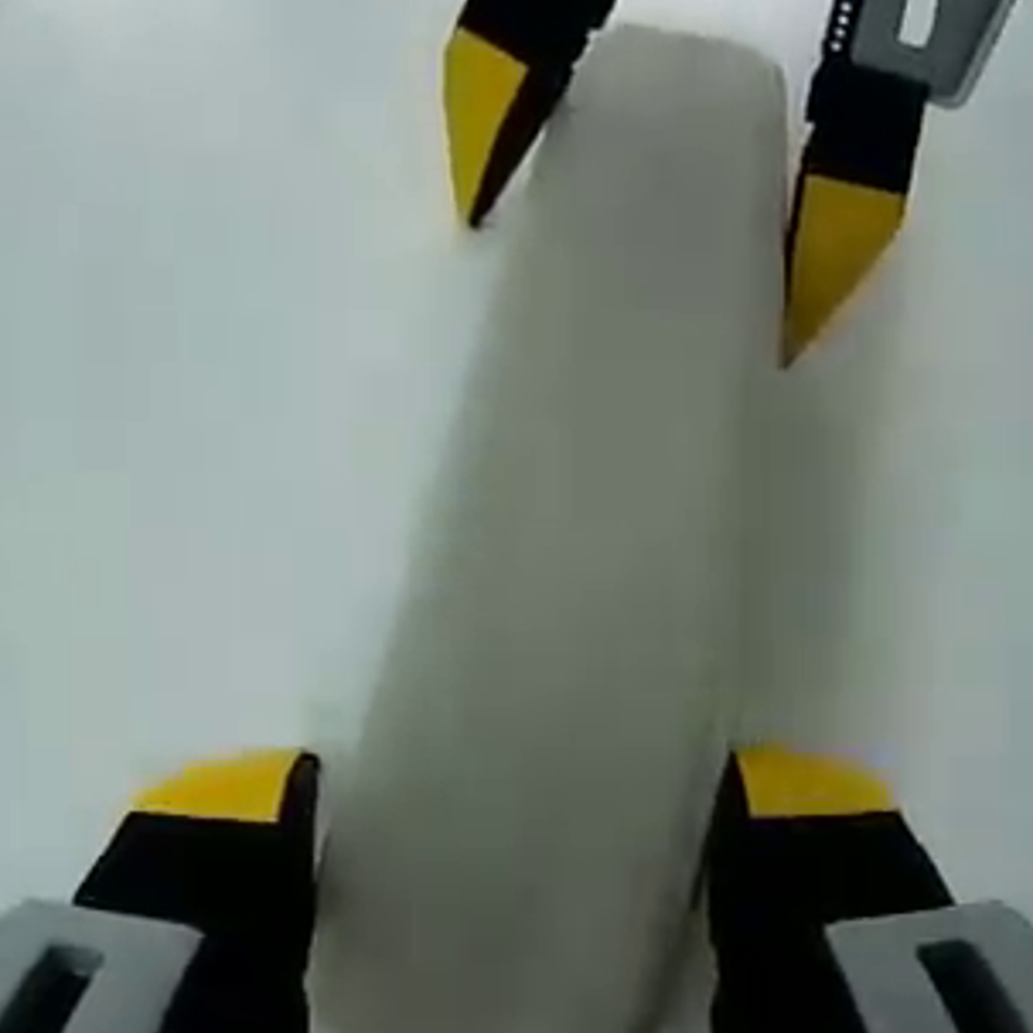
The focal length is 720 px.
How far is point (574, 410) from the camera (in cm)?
12.2
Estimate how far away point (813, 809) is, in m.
0.081
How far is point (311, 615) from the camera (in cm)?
13.0
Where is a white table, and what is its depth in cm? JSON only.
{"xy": [56, 386], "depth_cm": 15.1}
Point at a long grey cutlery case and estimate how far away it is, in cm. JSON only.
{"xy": [584, 591], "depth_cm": 10.8}
